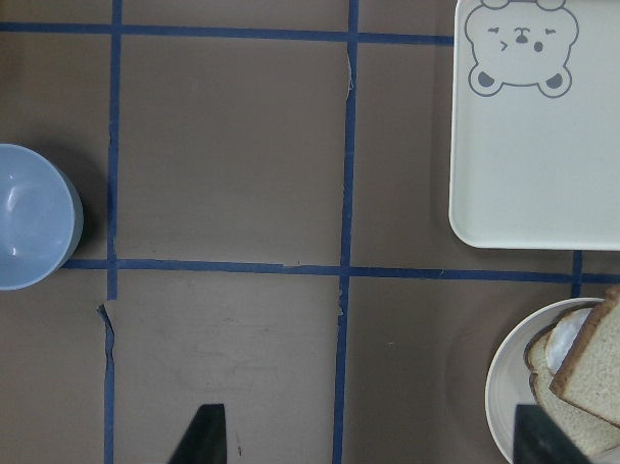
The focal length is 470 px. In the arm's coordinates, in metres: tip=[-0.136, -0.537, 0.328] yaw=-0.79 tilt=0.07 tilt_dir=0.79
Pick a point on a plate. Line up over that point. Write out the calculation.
Plate: pixel (507, 382)
Spot straight below the gripper: (342, 289)
Offset right in the image: about 0.170 m
Offset up in the image: about -0.100 m
Image right, in the arm's axes = (cos(yaw), sin(yaw)) = (cos(-0.79), sin(-0.79)) = (0.704, -0.710)
Image up, in the arm's axes = (-sin(yaw), cos(yaw)) = (0.710, 0.704)
Move = offset right * image right + offset up * image up = 0.170 * (0.704, -0.710) + (-0.100) * (0.710, 0.704) = (0.049, -0.191) m
Goal = tip + move = (-0.136, -0.537) + (0.049, -0.191) = (-0.087, -0.728) m
Distance to move = sqrt(0.049^2 + (-0.191)^2) = 0.197 m
Lined up already (within 0.02 m)? 0.197 >= 0.02, so no
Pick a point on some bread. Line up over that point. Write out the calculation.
Bread: pixel (605, 376)
Spot straight below the gripper: (342, 289)
Offset right in the image: about 0.251 m
Offset up in the image: about -0.082 m
Image right, in the arm's axes = (cos(yaw), sin(yaw)) = (cos(-0.79), sin(-0.79)) = (0.704, -0.710)
Image up, in the arm's axes = (-sin(yaw), cos(yaw)) = (0.710, 0.704)
Move = offset right * image right + offset up * image up = 0.251 * (0.704, -0.710) + (-0.082) * (0.710, 0.704) = (0.118, -0.236) m
Goal = tip + move = (-0.136, -0.537) + (0.118, -0.236) = (-0.018, -0.773) m
Distance to move = sqrt(0.118^2 + (-0.236)^2) = 0.264 m
Lined up already (within 0.02 m)? 0.264 >= 0.02, so no
